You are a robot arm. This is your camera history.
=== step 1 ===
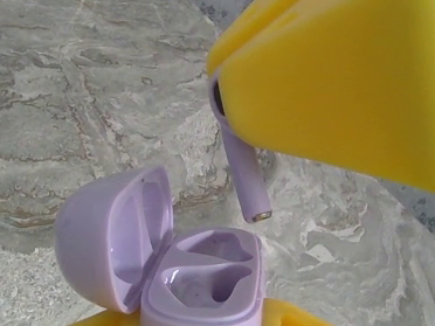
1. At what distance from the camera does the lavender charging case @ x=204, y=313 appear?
70 mm
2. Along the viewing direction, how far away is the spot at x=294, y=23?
68 mm
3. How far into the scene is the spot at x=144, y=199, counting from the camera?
93 mm
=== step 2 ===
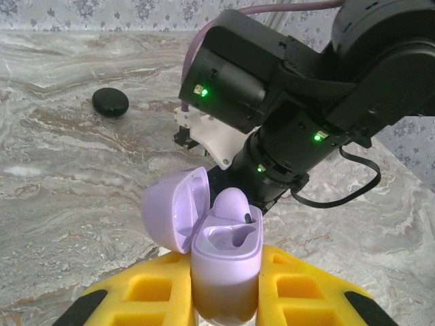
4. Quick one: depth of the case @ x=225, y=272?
67 mm
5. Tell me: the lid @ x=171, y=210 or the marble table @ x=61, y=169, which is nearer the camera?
The lid
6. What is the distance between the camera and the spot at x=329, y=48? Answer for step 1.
65 mm
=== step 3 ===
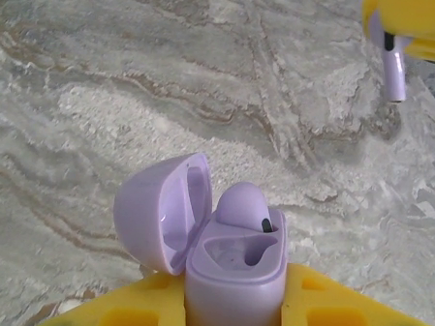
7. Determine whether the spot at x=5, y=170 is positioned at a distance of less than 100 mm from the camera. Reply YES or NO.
NO
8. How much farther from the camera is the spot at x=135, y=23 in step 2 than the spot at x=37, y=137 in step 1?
235 mm
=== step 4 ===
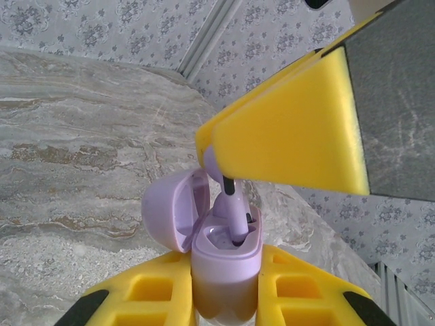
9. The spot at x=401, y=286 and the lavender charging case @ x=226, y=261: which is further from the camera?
The spot at x=401, y=286
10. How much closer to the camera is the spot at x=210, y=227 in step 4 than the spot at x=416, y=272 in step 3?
253 mm
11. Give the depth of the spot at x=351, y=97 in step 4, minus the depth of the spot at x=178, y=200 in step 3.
-26 mm
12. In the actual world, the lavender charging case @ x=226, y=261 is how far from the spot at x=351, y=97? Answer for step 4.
49 mm
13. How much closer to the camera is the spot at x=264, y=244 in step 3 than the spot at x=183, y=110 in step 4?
502 mm
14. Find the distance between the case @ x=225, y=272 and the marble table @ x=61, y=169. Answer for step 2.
301 mm
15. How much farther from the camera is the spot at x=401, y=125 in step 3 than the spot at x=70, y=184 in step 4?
157 mm
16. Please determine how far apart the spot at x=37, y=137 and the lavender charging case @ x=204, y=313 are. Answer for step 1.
283 mm
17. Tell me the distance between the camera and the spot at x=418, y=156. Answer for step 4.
62 mm
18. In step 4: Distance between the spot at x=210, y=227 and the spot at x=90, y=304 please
37 mm
